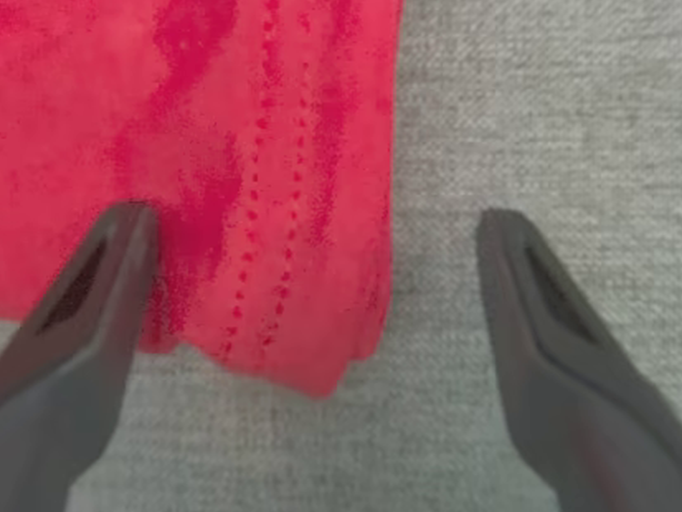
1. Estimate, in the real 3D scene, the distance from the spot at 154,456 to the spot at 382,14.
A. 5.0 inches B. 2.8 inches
B.
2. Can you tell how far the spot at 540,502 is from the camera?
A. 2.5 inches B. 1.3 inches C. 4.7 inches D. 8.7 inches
C.
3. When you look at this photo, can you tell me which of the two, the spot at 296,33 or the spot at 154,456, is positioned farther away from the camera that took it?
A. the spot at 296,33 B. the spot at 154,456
B.
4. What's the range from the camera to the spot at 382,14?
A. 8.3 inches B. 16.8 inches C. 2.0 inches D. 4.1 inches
D.
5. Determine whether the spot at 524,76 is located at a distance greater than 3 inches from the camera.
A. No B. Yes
B.
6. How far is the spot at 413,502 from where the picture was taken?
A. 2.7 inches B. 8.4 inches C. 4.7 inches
C.
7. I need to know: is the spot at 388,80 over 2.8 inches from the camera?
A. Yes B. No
A.
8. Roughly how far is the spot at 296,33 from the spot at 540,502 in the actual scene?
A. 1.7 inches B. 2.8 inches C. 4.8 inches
B.
